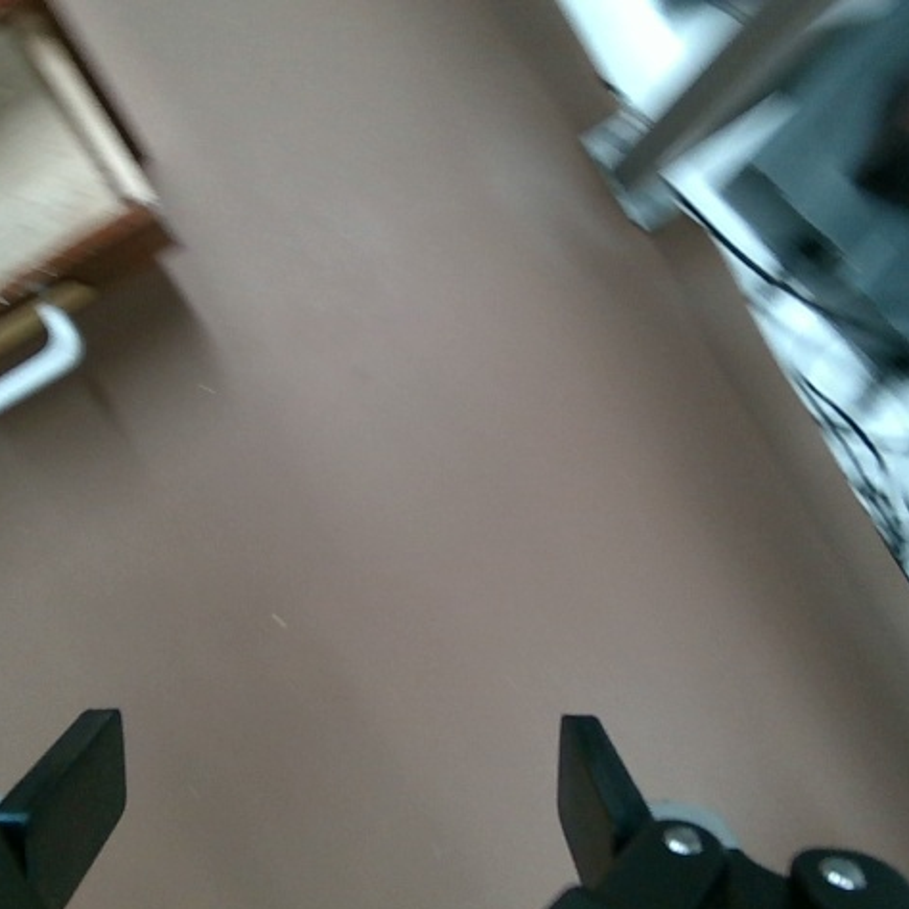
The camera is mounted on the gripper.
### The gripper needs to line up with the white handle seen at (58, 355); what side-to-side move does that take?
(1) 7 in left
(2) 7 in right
1

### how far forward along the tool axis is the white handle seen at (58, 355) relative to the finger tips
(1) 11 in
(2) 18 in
1

